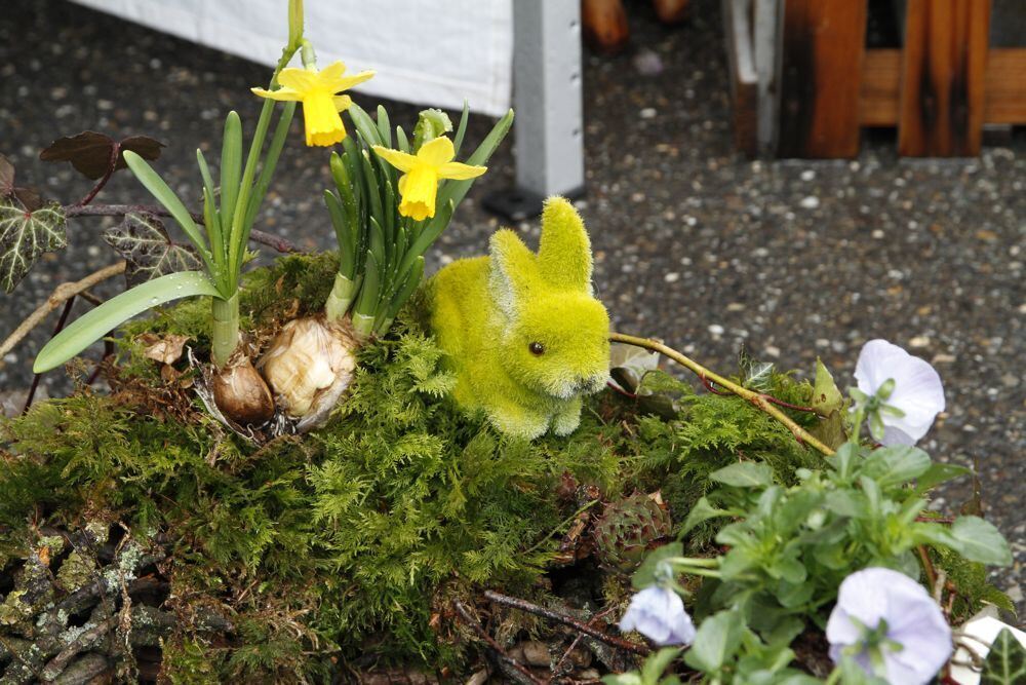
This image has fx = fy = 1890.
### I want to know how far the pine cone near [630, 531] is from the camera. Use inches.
Its depth is about 35.7 inches.

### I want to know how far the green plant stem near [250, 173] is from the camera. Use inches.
Its depth is about 35.5 inches.

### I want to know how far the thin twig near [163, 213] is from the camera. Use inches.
Its depth is about 38.8 inches.

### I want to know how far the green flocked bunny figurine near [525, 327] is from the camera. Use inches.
Its depth is about 35.6 inches.

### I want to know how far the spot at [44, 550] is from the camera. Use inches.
Its depth is about 35.6 inches.

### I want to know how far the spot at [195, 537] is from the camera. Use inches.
Its depth is about 36.0 inches.

